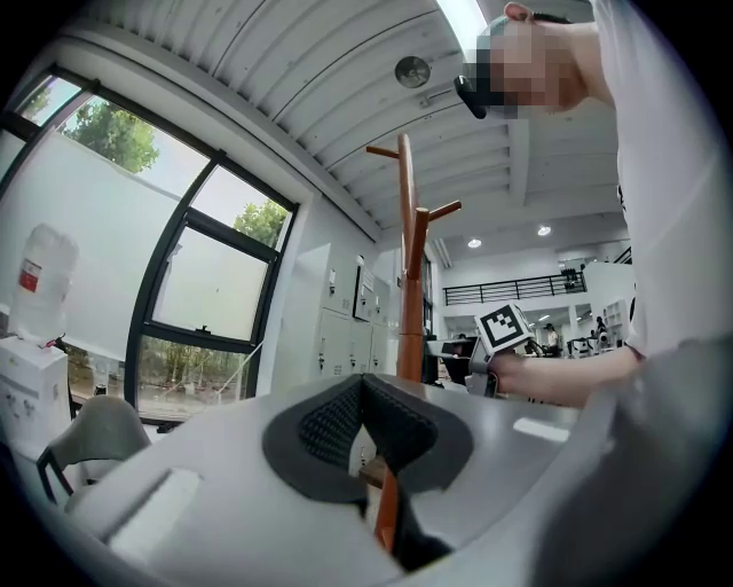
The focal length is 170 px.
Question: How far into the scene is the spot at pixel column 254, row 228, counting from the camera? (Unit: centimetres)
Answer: 140.5

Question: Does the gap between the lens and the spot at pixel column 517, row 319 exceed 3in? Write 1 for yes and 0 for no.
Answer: 1

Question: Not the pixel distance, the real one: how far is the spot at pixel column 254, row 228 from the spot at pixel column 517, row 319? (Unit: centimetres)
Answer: 183.5

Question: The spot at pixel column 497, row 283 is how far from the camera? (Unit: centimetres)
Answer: 627.5

